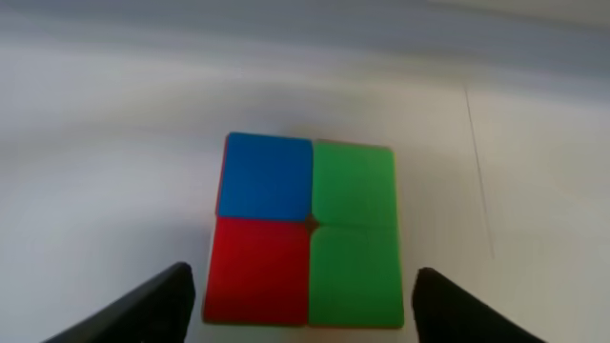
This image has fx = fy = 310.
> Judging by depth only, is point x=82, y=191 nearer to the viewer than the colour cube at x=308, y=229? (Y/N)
N
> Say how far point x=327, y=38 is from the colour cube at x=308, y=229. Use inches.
approx. 5.2 inches
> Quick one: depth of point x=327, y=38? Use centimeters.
approx. 17.9 centimeters
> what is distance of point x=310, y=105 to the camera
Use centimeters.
approx. 16.3 centimeters
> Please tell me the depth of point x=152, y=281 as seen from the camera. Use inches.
approx. 3.1 inches
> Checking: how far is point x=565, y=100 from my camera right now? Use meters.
approx. 0.191 meters
